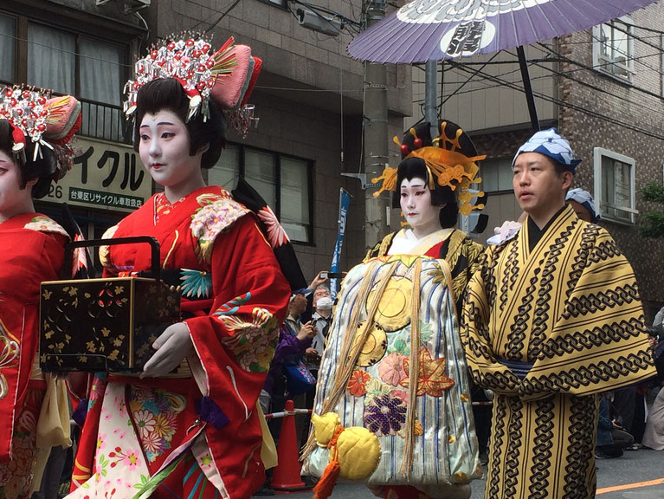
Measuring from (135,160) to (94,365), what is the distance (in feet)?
37.8

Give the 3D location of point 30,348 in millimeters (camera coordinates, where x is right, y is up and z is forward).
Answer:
(-1143, -376, 3907)

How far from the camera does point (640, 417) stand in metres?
13.3

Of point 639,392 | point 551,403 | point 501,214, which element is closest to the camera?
point 551,403

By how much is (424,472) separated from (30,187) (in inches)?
78.4

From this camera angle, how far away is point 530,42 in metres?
4.36

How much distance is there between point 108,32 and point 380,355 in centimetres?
1073

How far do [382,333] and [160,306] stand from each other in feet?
5.61

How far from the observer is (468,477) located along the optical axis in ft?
14.3

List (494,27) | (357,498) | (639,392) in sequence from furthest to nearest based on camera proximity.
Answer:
(639,392), (357,498), (494,27)

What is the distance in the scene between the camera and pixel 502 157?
23.7m

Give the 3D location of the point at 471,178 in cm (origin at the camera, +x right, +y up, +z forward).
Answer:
(69, 35, 519)

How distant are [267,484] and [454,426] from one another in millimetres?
4489

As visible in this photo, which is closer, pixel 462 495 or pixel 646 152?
pixel 462 495

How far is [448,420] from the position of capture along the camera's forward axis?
4.42 meters

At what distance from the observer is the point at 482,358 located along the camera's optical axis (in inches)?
159

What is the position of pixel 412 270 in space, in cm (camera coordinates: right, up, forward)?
(36, -10, 471)

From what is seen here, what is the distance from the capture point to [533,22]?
453cm

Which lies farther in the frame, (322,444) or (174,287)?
(322,444)

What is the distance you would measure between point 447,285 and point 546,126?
19.1 meters

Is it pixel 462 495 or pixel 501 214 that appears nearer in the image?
pixel 462 495

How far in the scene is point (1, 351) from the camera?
3.84 m

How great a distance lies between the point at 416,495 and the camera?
4576 mm
